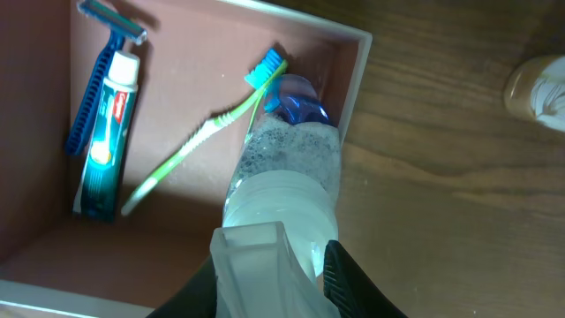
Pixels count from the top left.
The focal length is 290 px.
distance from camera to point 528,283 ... 10.8 inches
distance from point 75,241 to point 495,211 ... 13.8 inches
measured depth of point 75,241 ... 8.7 inches
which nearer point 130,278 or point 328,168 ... Point 328,168
